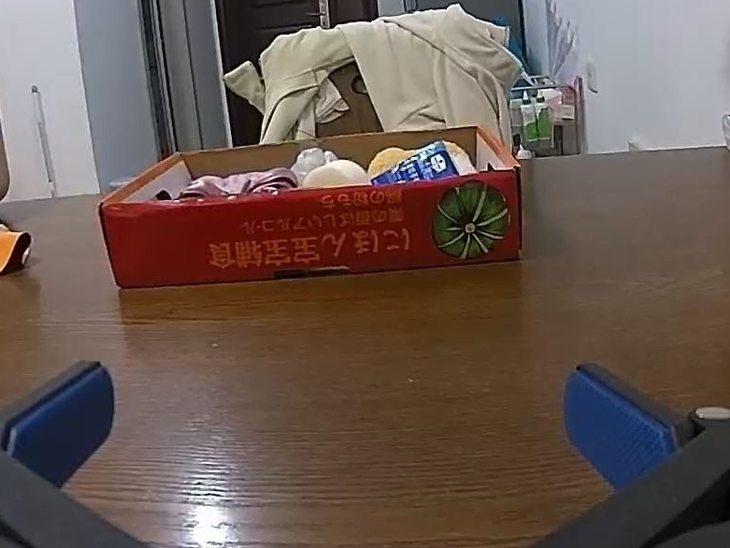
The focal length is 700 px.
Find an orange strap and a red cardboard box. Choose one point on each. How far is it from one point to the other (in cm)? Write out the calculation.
Orange strap: pixel (4, 253), depth ≈ 60.8 cm
Red cardboard box: pixel (300, 232), depth ≈ 51.4 cm
Offset in the image plane ≈ 29.4 cm
Depth offset = 60.8 - 51.4 = 9.4 cm
Distance = √(offset in the image plane² + depth offset²) = √(29.4² + 9.4²) = 30.9 cm
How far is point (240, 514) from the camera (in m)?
0.262
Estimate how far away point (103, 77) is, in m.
3.114
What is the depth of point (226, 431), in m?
0.325
